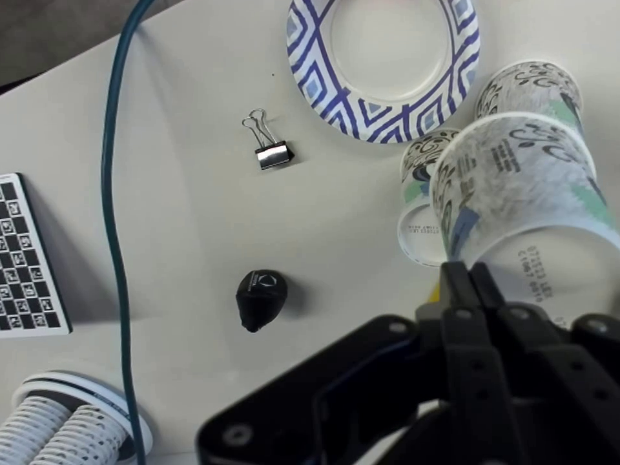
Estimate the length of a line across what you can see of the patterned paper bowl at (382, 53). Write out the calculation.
True span ≈ 14.8 cm
Opposite edges: (291, 71), (475, 71)
Span in the image = 475 - 291 = 184 px
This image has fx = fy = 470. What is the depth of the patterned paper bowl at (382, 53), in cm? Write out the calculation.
Depth = focal length × true span / span in the image = 470 × 14.8 / 184 = 37.8 cm
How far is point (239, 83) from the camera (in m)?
0.442
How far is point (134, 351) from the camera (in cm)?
69.8
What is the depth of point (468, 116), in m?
0.419
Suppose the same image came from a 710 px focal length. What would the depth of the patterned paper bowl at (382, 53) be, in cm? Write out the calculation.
Depth = focal length × true span / span in the image = 710 × 14.8 / 184 = 57.1 cm
